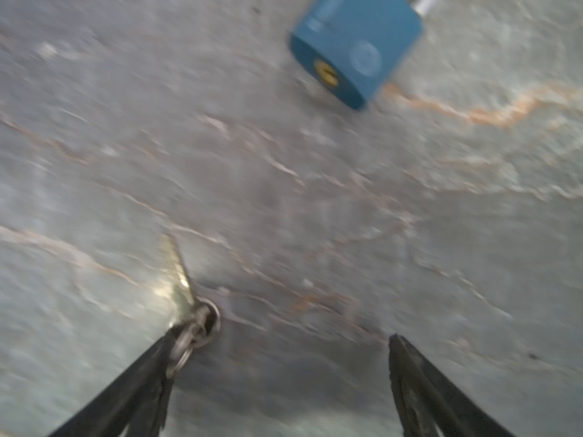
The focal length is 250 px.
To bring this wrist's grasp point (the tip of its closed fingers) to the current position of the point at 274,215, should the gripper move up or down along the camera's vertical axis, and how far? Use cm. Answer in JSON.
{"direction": "up", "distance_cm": 4.9}

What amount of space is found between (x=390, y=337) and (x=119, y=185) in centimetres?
12.0

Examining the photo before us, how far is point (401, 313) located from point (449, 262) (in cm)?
2.9

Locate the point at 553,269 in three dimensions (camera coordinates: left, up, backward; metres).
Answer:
(-0.112, -0.020, -0.110)

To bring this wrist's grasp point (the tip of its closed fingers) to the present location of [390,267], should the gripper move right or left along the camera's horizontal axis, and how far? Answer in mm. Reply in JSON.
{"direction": "right", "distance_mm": 46}

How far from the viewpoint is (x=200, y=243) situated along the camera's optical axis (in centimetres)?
9.7

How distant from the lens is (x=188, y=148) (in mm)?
96

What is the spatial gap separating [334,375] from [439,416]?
4.5 cm

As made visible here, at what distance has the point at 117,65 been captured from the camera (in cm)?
9.3

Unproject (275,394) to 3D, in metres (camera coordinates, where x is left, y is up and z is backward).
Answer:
(0.007, -0.067, -0.102)

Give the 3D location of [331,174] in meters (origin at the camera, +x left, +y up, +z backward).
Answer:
(-0.016, 0.017, -0.101)

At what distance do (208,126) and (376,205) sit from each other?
75 millimetres

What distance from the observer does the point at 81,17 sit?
0.298 ft

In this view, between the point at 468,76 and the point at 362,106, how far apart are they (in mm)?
51

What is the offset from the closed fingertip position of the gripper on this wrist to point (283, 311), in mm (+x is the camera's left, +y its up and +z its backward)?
(-1, 12, -5)

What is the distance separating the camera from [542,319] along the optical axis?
0.11 metres

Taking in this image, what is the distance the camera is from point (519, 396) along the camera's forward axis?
11.0 cm

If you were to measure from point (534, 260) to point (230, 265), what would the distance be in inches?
5.05

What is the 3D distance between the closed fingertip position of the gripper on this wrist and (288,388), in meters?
0.02

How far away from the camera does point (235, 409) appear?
10.0 centimetres

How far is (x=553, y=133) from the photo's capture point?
10.8 cm

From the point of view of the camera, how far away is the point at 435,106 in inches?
4.08
